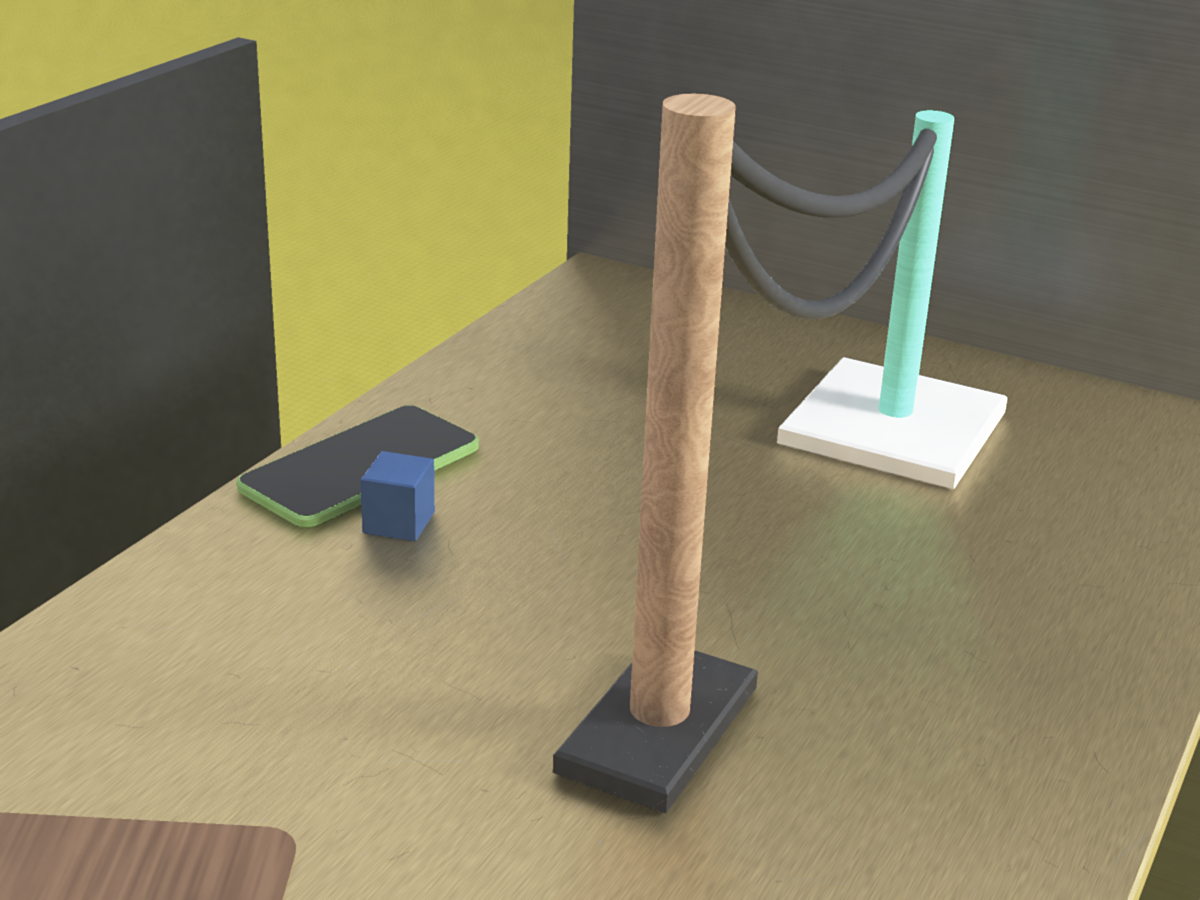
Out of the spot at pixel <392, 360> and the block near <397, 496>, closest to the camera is the block near <397, 496>.
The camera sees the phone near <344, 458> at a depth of 1068 millimetres.
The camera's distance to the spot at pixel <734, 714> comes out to 859 millimetres.
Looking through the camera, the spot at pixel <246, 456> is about 1644 millimetres away.
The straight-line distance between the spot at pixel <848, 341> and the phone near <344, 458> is 406 millimetres.
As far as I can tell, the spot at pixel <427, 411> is 1128 millimetres from the camera.
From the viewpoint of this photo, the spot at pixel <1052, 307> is 1225 millimetres away.
